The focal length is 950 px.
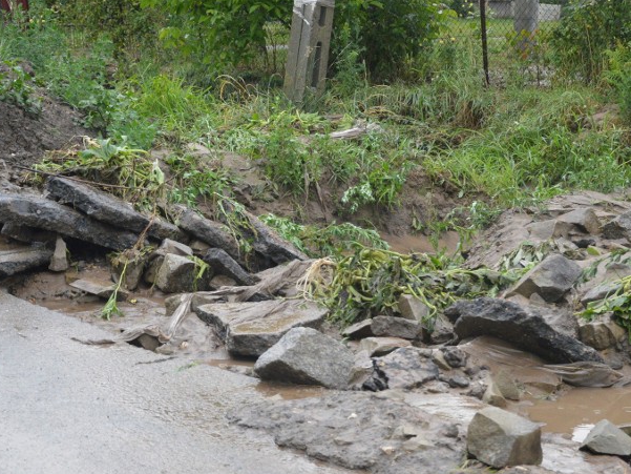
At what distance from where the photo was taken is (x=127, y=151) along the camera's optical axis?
307 inches

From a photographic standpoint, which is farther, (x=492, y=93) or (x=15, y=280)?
(x=492, y=93)

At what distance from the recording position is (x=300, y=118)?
1013cm

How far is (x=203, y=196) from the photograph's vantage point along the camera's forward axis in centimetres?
811

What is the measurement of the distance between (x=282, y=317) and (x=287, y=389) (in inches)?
37.0

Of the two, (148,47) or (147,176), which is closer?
(147,176)

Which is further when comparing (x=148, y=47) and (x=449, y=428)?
(x=148, y=47)

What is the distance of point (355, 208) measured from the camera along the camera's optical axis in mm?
8846

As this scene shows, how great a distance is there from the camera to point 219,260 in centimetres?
692

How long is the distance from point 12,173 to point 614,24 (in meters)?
7.80

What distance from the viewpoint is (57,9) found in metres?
17.3

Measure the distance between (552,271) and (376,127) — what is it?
4494mm

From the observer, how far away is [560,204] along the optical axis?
8.48m

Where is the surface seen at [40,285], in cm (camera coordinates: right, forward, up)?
(-196, 686, -35)

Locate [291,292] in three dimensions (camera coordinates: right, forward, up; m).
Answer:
(-0.16, 6.50, -0.38)

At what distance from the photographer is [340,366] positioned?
5.06 m

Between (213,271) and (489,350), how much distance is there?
246cm

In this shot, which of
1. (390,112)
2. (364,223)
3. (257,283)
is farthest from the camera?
(390,112)

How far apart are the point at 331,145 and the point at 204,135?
128 centimetres

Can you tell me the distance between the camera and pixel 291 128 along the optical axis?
944 cm

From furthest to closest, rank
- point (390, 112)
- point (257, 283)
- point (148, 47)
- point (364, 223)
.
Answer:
point (148, 47) > point (390, 112) > point (364, 223) > point (257, 283)

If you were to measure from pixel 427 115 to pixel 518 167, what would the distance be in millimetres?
1636

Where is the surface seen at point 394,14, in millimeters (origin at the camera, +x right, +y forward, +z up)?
(1032, 12373, 2916)
